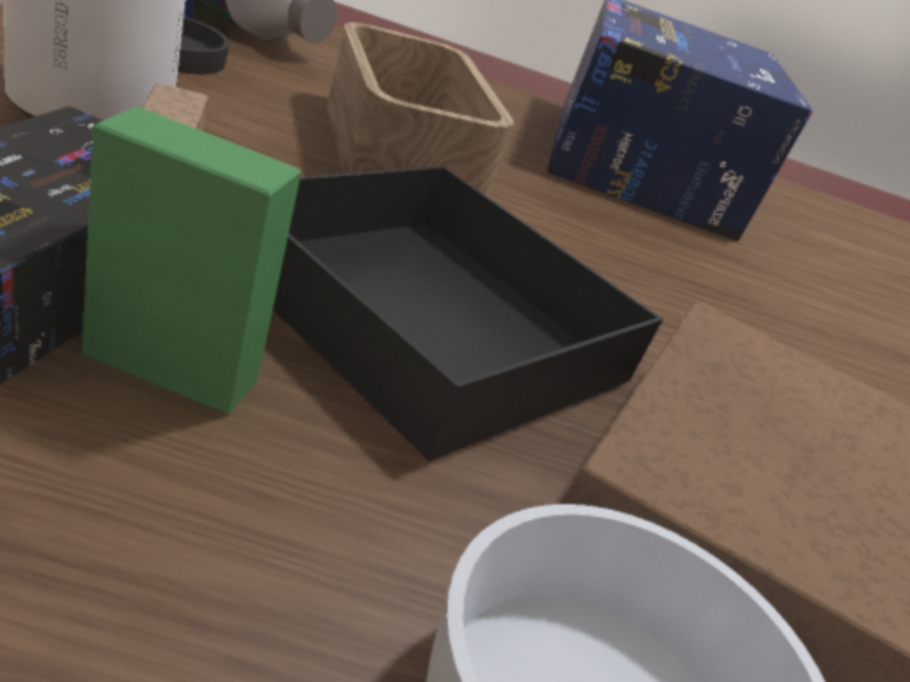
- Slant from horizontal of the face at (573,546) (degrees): 83
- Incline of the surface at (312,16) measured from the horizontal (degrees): 89
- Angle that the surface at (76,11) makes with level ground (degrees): 90
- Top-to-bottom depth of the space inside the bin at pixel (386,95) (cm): 4
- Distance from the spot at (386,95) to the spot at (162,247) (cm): 20
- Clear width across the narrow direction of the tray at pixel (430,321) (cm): 11
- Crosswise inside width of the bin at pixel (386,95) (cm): 6
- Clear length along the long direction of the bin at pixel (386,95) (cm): 12
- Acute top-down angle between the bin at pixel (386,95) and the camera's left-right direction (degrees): 77
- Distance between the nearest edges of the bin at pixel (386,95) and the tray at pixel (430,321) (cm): 2
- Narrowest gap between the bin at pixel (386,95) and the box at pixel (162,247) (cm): 17
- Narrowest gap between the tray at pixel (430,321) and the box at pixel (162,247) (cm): 3
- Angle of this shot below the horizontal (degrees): 30
